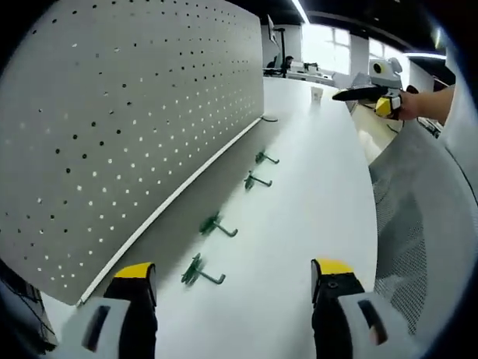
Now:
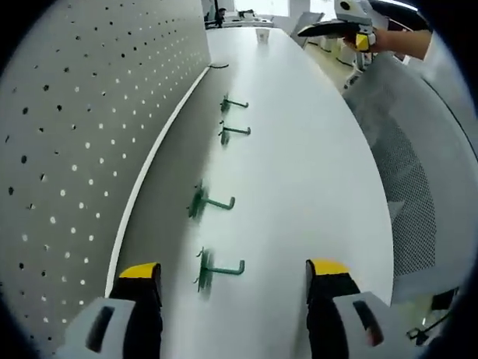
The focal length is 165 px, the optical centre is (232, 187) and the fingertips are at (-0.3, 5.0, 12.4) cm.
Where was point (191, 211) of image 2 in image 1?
[203, 228]
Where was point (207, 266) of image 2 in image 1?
[197, 268]
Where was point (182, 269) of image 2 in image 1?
[177, 266]
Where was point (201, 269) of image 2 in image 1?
[190, 267]
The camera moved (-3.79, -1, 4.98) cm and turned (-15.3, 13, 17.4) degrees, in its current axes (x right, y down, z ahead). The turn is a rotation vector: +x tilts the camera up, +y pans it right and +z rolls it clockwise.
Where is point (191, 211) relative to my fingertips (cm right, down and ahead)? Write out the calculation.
Match in image 1: (203, 228)
Lens distortion: small
Without the rotation = (203, 228) rotated by (15.3, -13, -17.4) degrees = (172, 197)
Shift in x = 172 - 191 = -19 px
Pixels from centre = 172 - 232 = -60 px
Depth = (focal length * move right - pixels from centre * move ahead) / shift = (165 * (-3.79) - (-60) * 4.98) / (-19) = (-625.35 - (-298.8)) / (-19) = -326.55 / (-19) = 17.2 cm
Right of the camera = (x - centre x) * depth / focal length = (191 - 232) * 17.2 / 165 = -4.3 cm
Down from the camera = (y - centre y) * depth / focal length = (211 - 187) * 17.2 / 165 = 2.5 cm
Offset = (right, down, depth) - fingertips = (-4.3, 2.5, 17.2) - (-0.3, 5.0, 12.4) = (-4.0, -2.5, 4.8) cm
Would closing now pinch that exact spot? no
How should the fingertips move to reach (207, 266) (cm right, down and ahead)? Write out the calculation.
Match in image 1: (197, 268)
Lens distortion: too large to triangulate
Estimated depth ~ 15.0 cm
Right of the camera ~ -2.5 cm
Down from the camera ~ 7.8 cm
Offset = (right, down, depth) - fingertips = (-2.5, 7.8, 15.0) - (-0.3, 5.0, 12.4) = (-2.2, 2.8, 2.6) cm
Would closing now pinch that exact spot? no
